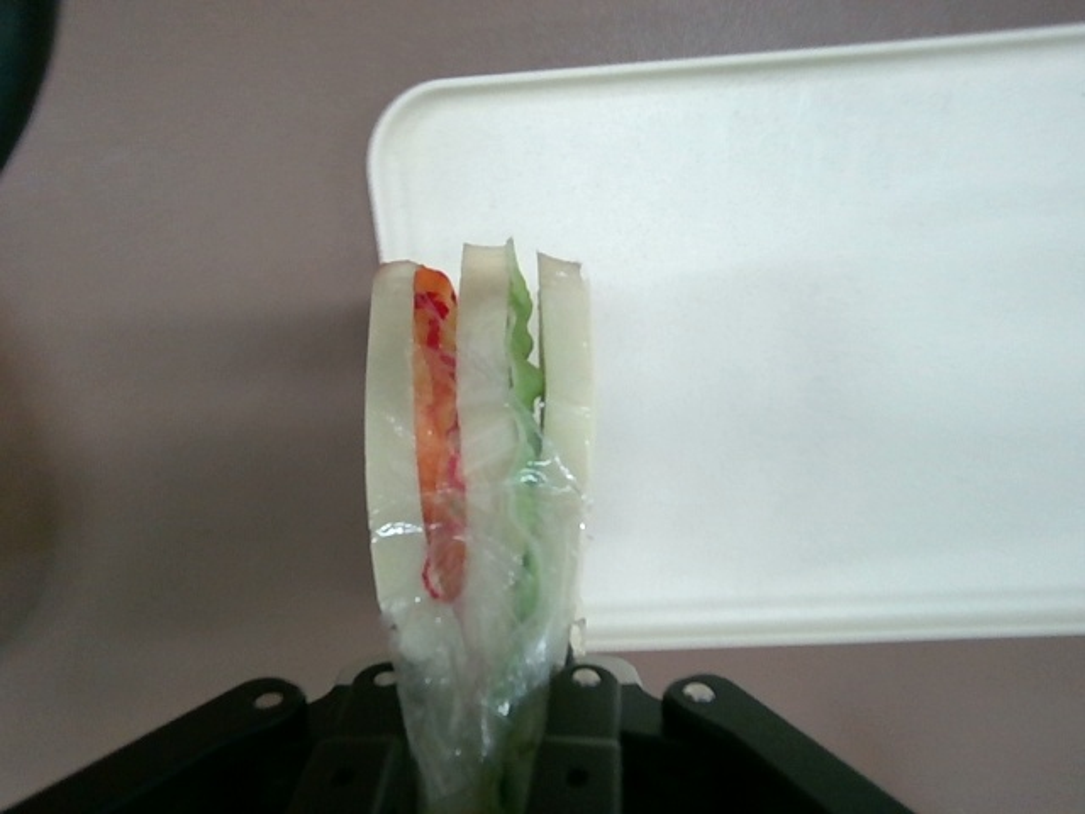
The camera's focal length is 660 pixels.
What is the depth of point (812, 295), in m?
0.285
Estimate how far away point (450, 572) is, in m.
0.131
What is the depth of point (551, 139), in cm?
27.0
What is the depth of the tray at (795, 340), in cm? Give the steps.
Real span ≈ 27.6 cm
Edge pixels: (724, 58), (745, 645)
Apparent span = √((745 - 724)² + (645 - 58)²) = 587 px
Depth = focal length × real span / apparent span = 660 × 27.6 / 587 = 31.0 cm
